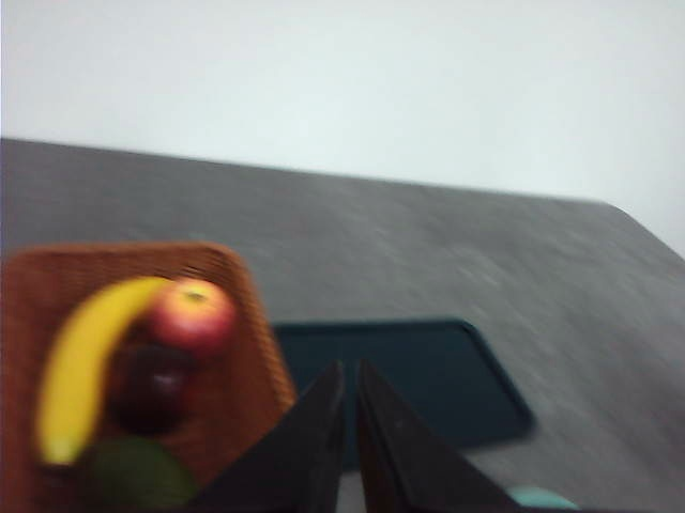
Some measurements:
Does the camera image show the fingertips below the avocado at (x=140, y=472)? No.
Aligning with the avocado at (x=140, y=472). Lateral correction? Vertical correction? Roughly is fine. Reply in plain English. Move 126 millimeters left and 151 millimeters down to align with the avocado at (x=140, y=472).
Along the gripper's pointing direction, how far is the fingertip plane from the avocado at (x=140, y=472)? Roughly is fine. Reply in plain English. 122 millimeters forward.
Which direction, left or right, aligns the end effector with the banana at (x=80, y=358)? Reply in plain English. Left, as far as I can tell.
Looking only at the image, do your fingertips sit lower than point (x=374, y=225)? Yes.
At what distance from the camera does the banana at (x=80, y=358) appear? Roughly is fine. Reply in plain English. The camera is 351 millimeters from the banana at (x=80, y=358).
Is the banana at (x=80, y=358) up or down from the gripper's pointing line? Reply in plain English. In the tool frame, pointing straight at the banana at (x=80, y=358) requires the gripper to move down.
